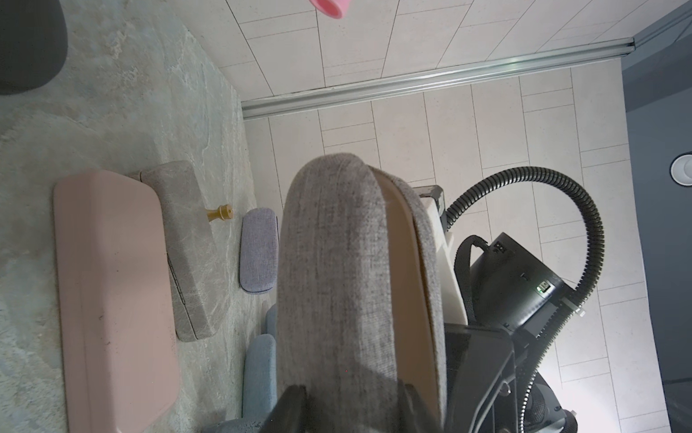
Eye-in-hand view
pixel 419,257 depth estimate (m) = 0.10
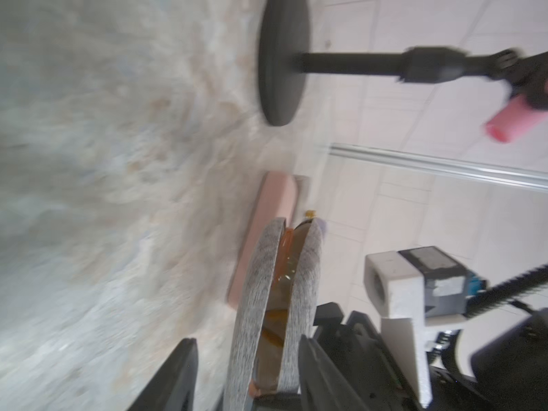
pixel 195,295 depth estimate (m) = 0.18
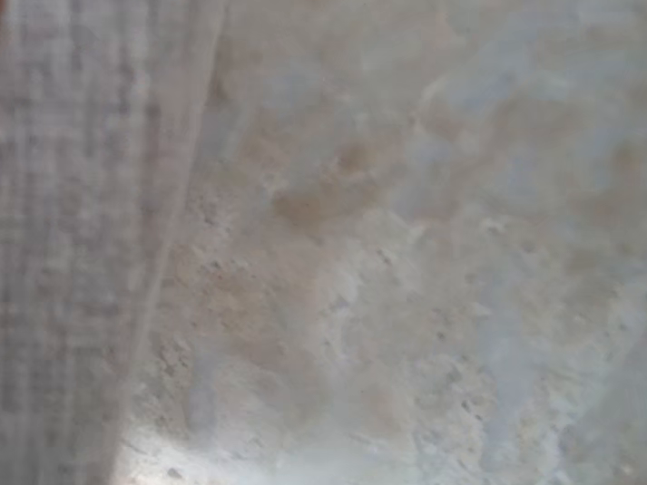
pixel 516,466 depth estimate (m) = 0.12
